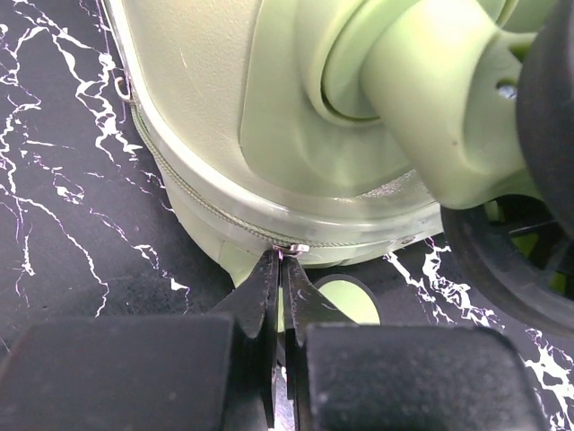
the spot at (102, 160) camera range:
10.1 inches
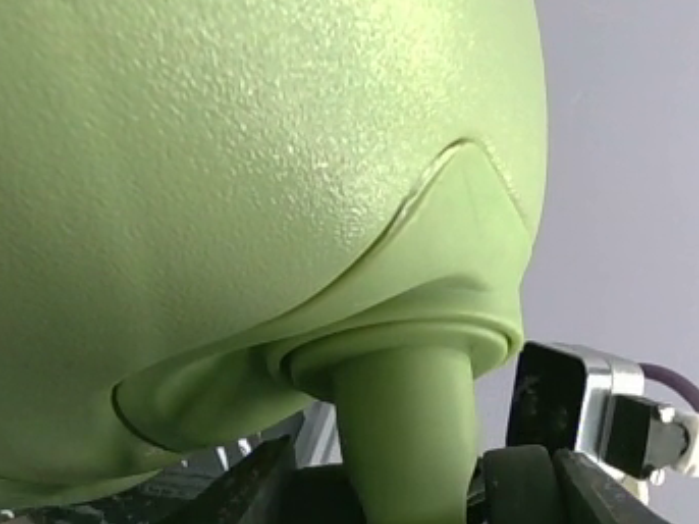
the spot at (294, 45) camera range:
3.8 inches
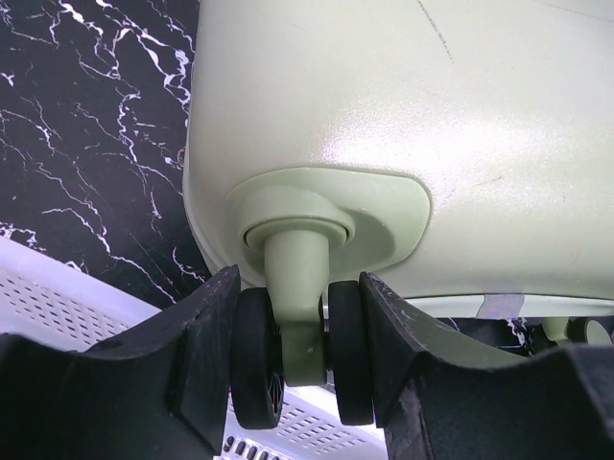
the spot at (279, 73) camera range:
4.6 inches
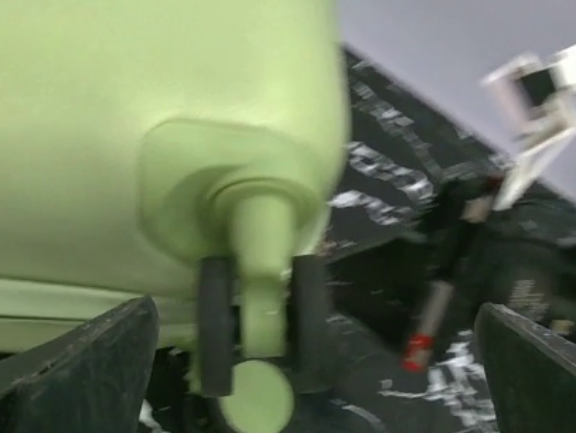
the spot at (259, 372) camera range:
13.2 inches
